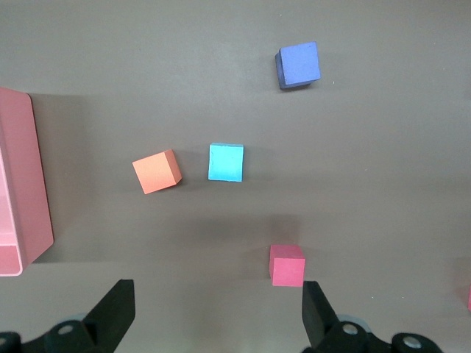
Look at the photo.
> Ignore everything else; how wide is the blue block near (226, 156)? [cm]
5.7cm
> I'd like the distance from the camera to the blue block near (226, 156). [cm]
49.0cm
